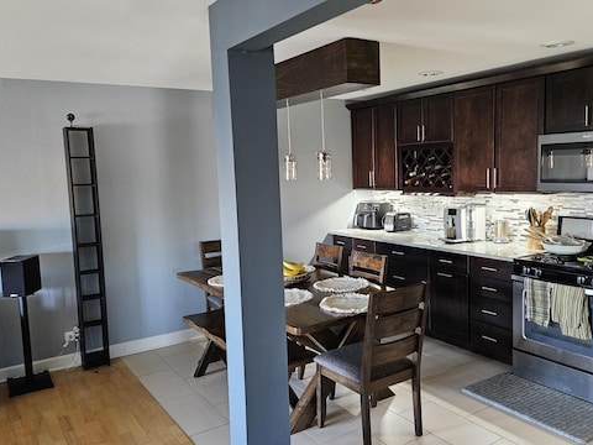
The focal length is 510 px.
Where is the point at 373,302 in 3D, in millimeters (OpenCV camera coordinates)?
(406, 418, 2672)

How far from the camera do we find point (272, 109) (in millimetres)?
2390

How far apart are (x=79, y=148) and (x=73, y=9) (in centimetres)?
226

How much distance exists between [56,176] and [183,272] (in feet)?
4.24

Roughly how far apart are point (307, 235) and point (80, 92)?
256cm

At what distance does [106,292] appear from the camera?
4.61 meters

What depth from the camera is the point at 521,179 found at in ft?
13.2

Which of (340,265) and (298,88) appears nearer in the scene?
(298,88)

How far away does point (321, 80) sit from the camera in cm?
311

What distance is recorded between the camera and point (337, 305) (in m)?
3.05

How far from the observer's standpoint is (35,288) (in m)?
4.03

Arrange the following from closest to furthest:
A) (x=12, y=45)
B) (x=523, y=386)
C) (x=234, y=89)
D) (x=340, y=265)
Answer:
(x=234, y=89)
(x=12, y=45)
(x=523, y=386)
(x=340, y=265)

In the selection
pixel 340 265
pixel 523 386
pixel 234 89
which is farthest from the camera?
pixel 340 265

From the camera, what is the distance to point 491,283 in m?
3.96

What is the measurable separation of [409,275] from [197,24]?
9.97 ft

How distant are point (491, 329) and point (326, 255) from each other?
1.47 meters

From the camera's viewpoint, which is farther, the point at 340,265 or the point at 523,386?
the point at 340,265

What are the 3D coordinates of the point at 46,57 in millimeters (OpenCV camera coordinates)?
(-1586, -1049, 3368)

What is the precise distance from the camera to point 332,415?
3.39m

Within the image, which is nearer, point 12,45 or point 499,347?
point 12,45

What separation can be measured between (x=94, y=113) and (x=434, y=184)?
3126 millimetres

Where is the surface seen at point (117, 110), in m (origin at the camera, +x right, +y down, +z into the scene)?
(-1.53, -0.96, 4.53)

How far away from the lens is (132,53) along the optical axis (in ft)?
10.8
